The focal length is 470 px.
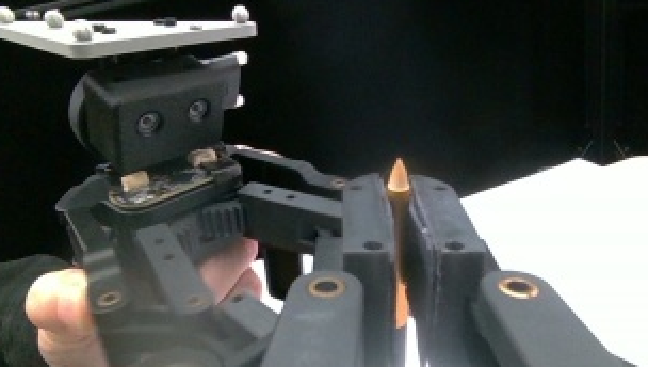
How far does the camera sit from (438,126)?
1.370 metres

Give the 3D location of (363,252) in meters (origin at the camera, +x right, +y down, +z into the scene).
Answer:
(0.007, 0.012, 0.077)

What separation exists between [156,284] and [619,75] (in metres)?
1.557

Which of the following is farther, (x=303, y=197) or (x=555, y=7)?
(x=555, y=7)

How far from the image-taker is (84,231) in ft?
0.488

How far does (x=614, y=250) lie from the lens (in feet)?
1.326

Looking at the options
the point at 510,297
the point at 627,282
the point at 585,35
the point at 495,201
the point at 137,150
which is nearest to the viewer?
the point at 510,297

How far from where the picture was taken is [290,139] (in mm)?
1281

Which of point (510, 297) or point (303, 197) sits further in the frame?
point (303, 197)

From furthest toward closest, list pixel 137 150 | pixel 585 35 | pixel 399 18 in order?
1. pixel 585 35
2. pixel 399 18
3. pixel 137 150

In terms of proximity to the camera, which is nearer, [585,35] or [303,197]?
[303,197]

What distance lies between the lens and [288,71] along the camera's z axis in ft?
4.013

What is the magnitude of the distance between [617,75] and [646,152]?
0.247 meters

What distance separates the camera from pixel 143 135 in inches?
6.40

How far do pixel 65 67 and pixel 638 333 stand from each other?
3.947 feet

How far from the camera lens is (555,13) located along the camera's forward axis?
1346 mm

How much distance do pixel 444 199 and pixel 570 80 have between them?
157.0 centimetres

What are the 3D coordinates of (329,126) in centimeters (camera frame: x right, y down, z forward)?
(1.7, -15.7, 129.4)

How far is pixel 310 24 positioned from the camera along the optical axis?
119.8 cm

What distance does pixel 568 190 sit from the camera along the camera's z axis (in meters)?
0.516

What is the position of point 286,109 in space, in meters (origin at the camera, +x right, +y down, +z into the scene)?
(-0.098, -0.198, 1.254)

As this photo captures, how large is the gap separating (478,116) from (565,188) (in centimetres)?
91.1

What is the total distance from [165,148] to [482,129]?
1.361 metres
